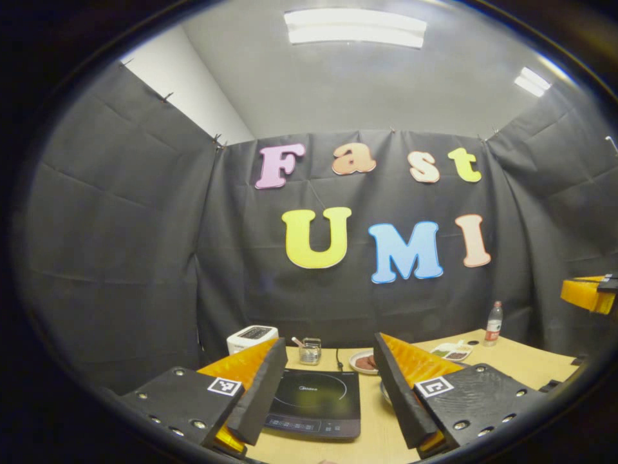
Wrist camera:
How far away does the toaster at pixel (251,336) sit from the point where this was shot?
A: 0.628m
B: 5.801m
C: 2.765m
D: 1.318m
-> A
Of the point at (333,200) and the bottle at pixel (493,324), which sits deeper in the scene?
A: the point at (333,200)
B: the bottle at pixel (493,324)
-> A
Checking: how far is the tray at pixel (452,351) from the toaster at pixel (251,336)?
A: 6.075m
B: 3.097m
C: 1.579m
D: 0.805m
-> D
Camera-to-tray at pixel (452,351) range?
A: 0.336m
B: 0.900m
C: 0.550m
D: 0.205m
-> C
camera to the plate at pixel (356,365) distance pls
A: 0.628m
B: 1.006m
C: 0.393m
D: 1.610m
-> A
